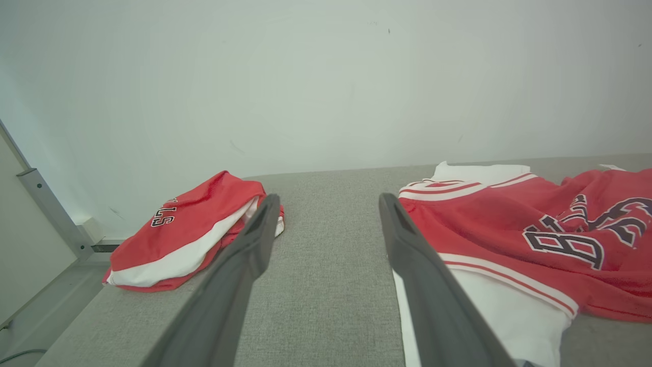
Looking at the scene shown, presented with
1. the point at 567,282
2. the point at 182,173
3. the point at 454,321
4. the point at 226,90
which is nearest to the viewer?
the point at 454,321

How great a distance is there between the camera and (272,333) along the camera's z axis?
0.21m

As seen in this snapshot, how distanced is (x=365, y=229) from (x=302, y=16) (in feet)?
1.61

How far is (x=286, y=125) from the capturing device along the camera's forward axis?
0.63m

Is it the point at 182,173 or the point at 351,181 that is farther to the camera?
the point at 182,173

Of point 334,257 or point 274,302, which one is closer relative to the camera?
point 274,302

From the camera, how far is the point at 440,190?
286 millimetres

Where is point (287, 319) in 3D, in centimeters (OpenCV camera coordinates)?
(-3.7, 11.4, 22.4)

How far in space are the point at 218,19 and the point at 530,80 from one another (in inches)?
28.44

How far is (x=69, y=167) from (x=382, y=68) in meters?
0.96

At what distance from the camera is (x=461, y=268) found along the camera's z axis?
0.23m

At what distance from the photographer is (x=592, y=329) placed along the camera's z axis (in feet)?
0.60

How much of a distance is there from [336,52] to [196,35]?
1.068 feet

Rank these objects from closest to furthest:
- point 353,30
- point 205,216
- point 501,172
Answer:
1. point 205,216
2. point 501,172
3. point 353,30

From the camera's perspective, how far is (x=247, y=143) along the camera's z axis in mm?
655

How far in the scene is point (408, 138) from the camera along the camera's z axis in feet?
2.05

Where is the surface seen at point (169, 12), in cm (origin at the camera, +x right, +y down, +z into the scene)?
(-35.5, -41.3, 52.6)

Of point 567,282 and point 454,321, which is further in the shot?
point 567,282

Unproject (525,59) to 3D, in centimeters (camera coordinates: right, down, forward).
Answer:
(44.4, -30.6, 52.8)

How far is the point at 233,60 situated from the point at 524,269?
2.149ft

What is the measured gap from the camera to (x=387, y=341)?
19.9cm

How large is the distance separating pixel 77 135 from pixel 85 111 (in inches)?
3.44

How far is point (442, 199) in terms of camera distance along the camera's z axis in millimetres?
281
